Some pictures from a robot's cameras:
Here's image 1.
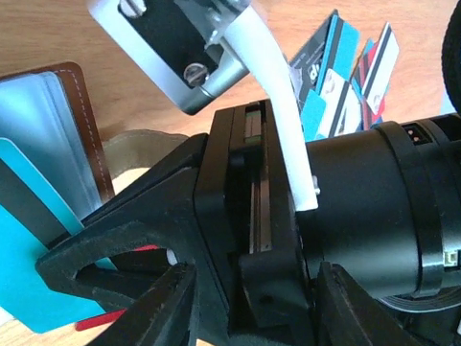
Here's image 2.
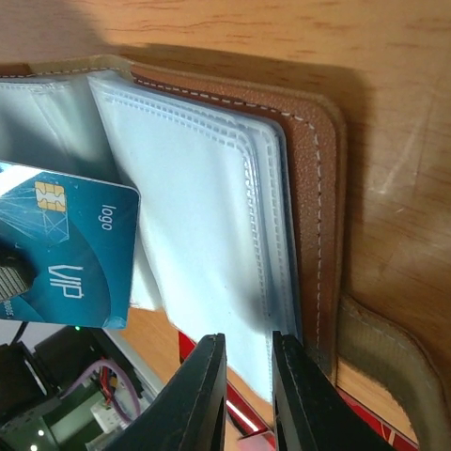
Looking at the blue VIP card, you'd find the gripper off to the right in this shot.
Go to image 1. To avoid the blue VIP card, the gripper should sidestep right.
